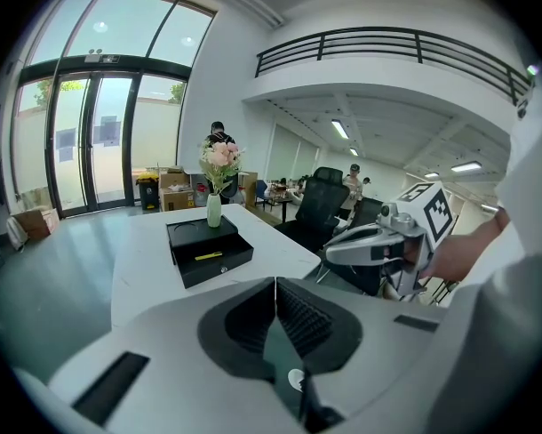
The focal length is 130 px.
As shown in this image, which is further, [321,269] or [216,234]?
[321,269]

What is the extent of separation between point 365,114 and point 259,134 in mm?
2654

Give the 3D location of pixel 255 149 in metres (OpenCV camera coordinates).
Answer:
(-0.426, -1.801, 3.349)

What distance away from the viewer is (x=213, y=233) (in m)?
0.475

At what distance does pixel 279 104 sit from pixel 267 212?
119.40 inches

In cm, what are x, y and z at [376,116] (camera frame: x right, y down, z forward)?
(227.2, -217.3, 198.4)

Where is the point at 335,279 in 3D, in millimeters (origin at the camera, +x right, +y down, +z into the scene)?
(763, 758, 1434)

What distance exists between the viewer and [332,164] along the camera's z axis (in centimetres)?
488.9

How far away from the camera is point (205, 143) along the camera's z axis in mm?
461

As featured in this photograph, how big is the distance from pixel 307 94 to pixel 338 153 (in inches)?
127.08

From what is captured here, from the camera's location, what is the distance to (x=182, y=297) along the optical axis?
291 mm

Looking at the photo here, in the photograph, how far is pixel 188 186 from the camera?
2.118 meters

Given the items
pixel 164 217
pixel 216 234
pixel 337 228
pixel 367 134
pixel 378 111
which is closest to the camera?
pixel 216 234

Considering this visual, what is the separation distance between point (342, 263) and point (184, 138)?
3075 mm

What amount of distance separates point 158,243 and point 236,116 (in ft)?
10.634

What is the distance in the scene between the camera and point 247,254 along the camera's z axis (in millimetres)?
453

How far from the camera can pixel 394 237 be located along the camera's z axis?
129 mm

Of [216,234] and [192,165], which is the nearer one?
[216,234]

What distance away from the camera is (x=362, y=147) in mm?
3997

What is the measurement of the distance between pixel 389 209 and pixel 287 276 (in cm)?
37.1

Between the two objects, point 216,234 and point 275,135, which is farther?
point 275,135

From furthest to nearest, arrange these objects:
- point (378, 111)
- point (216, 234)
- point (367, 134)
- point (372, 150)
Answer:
1. point (372, 150)
2. point (367, 134)
3. point (378, 111)
4. point (216, 234)

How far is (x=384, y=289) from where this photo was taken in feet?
2.693
